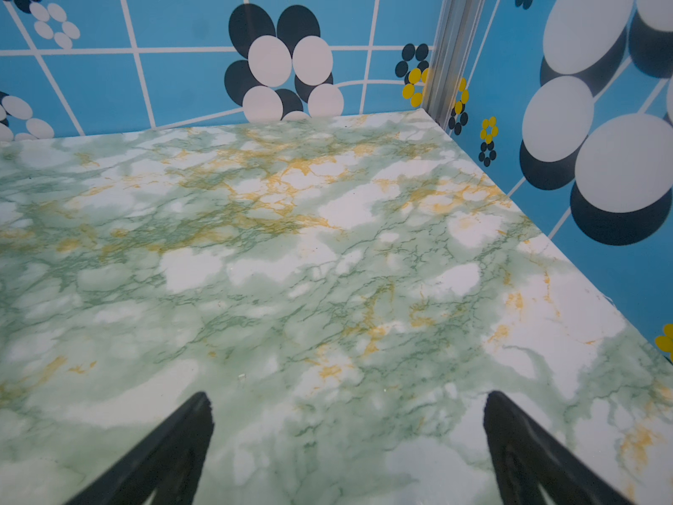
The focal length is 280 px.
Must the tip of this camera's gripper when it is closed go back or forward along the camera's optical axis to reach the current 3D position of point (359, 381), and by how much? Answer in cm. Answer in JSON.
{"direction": "forward", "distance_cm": 7.8}

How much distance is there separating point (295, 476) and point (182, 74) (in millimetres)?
425

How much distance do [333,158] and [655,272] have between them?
32.0 cm

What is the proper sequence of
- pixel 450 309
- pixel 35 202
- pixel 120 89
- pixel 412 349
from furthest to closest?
pixel 120 89 → pixel 35 202 → pixel 450 309 → pixel 412 349

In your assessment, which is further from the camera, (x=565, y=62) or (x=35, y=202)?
(x=565, y=62)

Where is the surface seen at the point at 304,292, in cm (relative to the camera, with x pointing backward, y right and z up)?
(-21.2, -2.4, -2.8)

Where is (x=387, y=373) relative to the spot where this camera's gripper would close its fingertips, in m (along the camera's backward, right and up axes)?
(-0.083, 0.033, -0.021)

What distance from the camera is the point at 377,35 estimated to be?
40.0 cm

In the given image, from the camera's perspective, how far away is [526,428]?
0.077 m

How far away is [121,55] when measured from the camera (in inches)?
12.91

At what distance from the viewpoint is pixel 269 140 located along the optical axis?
1.158 feet

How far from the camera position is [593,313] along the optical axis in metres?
0.220

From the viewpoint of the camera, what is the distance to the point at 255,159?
324 mm

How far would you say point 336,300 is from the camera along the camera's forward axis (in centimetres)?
21.0

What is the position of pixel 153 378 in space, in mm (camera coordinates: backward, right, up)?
(-166, -109, -69)

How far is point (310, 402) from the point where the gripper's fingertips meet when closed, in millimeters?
76

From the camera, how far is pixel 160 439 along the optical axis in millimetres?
71

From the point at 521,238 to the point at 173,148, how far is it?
380mm

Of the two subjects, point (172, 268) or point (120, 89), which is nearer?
point (172, 268)

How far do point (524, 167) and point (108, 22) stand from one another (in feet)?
1.689

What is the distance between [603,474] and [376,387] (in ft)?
0.403

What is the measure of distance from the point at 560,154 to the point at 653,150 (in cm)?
7.9

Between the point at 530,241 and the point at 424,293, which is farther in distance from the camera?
the point at 530,241

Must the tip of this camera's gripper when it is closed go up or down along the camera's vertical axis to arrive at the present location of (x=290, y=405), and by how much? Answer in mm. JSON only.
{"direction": "down", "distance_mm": 32}

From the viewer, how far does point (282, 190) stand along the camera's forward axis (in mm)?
291

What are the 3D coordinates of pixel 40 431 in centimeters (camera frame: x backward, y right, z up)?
(-14.5, -15.4, -8.7)

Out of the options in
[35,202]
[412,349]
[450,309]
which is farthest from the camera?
[35,202]
